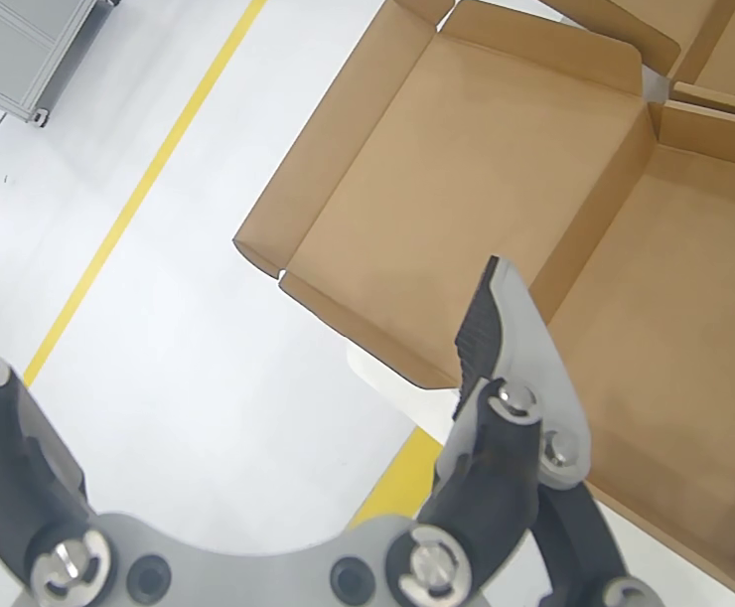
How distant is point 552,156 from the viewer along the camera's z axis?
456 mm

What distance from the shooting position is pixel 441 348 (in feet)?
1.484

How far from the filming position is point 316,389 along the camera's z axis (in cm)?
121.0

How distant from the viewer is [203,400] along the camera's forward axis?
1.321 metres

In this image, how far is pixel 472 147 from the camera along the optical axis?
0.467m

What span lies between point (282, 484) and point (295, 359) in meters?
0.301

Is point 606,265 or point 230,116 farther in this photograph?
point 230,116

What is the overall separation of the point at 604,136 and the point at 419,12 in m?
0.209

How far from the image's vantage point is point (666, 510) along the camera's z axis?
1.433 ft

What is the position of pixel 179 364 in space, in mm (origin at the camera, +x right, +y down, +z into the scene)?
(-561, 192, 1381)

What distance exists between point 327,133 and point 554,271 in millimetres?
242

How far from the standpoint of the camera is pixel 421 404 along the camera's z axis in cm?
47.5

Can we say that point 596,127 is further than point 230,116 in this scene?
No

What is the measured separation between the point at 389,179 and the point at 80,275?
5.258 feet

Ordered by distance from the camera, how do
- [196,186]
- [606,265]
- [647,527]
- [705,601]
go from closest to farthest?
[647,527] < [705,601] < [606,265] < [196,186]

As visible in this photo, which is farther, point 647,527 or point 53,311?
point 53,311

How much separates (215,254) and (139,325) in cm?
36.6

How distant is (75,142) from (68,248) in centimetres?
55.9

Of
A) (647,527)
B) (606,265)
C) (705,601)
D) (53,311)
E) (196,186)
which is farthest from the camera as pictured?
(53,311)

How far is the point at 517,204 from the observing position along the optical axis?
455mm

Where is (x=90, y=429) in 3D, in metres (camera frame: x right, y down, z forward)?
(-0.899, 0.433, 1.450)

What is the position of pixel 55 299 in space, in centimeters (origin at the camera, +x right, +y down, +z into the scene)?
(-121.2, 0.3, 165.0)

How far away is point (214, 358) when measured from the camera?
1.341 m
